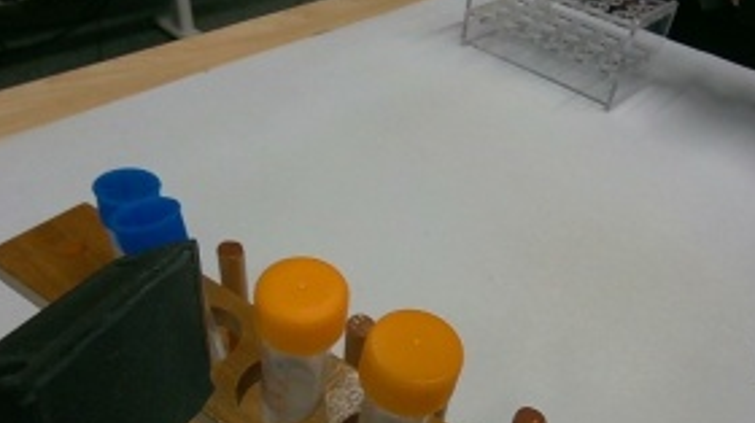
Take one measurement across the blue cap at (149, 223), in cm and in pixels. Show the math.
Physical size ≈ 1.5 cm
Edge pixels: (114, 233), (179, 215)
Apparent size = sqrt((179 - 114)^2 + (233 - 215)^2) = 67 px
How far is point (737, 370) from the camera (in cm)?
28.9
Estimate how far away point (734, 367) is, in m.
0.291
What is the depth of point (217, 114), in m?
0.408
